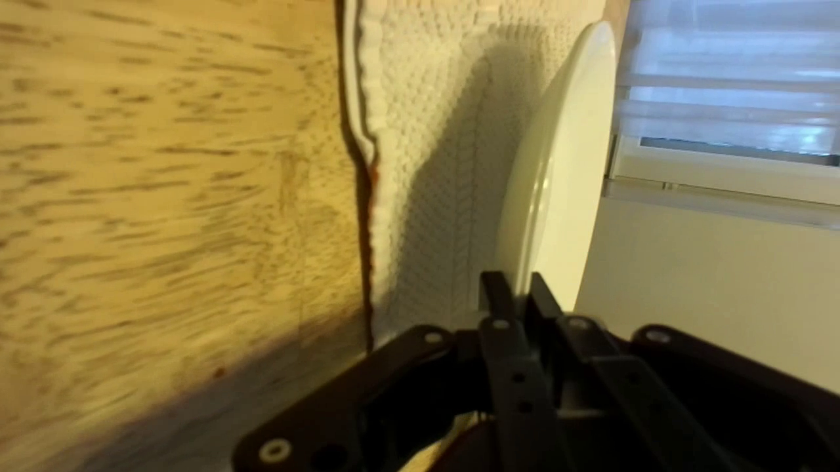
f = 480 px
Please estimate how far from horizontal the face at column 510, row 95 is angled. 2 deg
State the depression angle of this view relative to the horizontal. 29 deg
